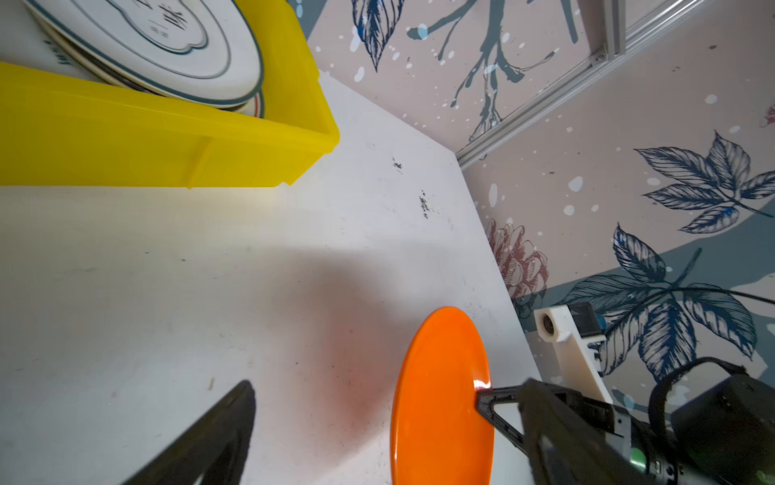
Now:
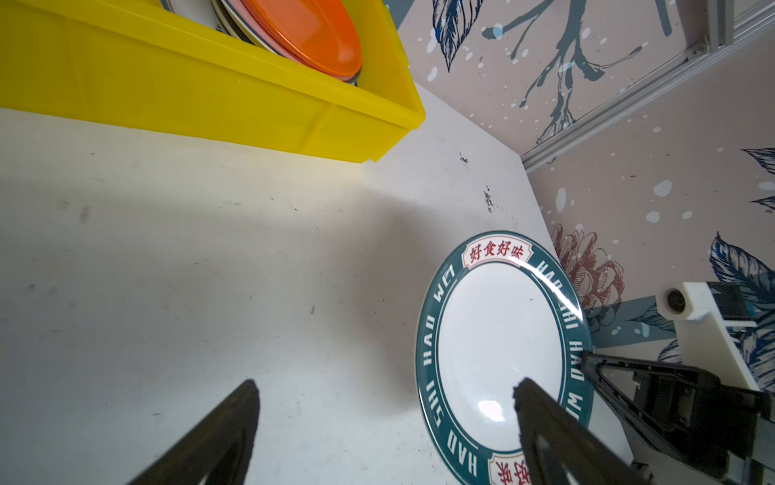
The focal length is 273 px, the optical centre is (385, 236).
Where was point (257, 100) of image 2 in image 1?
[95, 138]
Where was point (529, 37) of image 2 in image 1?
[453, 39]
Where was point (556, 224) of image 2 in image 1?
[489, 219]
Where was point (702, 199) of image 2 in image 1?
[606, 194]
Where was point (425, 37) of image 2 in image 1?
[347, 35]
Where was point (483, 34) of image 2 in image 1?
[408, 34]
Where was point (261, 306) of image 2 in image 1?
[132, 401]
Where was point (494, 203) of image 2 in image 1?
[430, 207]
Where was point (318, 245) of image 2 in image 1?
[218, 299]
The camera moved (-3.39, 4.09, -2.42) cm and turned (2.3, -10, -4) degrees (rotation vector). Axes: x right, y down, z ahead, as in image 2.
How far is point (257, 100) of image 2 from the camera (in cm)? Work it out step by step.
Match in image 1: (95, 138)
Lens distortion: small, but non-square pixels can throw off triangulation
Depth by eye ≈ 20.4 cm
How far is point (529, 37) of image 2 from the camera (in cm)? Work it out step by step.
Match in image 1: (453, 39)
Lens distortion: small, but non-square pixels can throw off triangulation
Depth by eye ≈ 52.7 cm
